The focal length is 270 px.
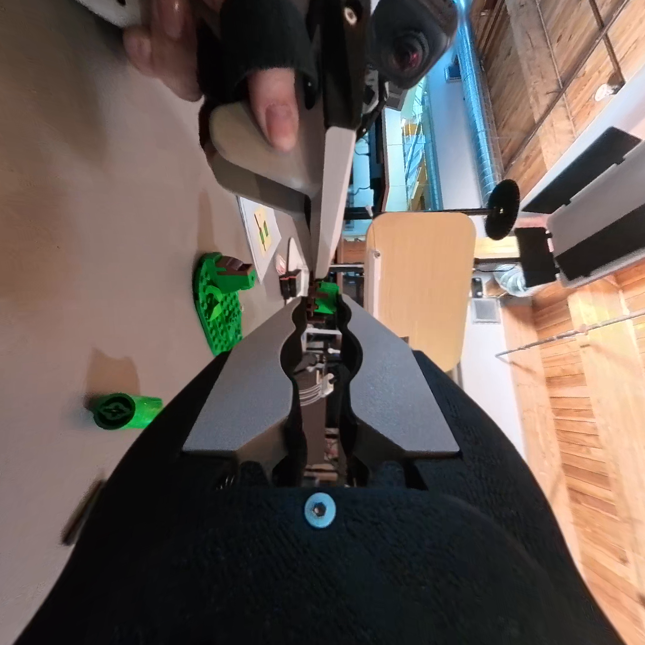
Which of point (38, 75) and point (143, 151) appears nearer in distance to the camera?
point (38, 75)

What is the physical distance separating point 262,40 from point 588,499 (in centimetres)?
457.9

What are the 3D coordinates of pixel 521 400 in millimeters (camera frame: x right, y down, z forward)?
(2640, 1030, 3583)

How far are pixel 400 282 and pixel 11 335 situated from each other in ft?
1.737

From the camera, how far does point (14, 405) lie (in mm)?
90

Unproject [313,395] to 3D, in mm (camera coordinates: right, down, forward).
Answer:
(-10, 80, 296)

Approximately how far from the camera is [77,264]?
0.366ft

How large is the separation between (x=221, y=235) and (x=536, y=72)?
5305 mm

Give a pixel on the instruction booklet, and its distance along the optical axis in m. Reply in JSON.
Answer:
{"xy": [261, 233], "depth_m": 0.350}

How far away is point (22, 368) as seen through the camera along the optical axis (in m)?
0.093

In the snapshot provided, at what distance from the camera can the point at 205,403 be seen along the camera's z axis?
76 mm

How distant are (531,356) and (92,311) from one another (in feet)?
15.345

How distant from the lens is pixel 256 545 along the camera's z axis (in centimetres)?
4.6

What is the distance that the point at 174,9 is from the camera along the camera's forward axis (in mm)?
101

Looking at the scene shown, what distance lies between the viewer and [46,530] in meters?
0.100

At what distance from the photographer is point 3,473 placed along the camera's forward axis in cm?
8.8

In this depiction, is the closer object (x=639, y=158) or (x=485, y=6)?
(x=639, y=158)

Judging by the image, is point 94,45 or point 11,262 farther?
point 94,45
